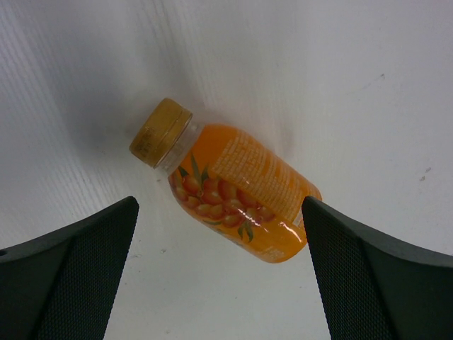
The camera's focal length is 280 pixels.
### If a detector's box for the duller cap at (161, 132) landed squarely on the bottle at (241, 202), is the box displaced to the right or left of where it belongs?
Right

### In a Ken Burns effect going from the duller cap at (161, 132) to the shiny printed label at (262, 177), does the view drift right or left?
Right

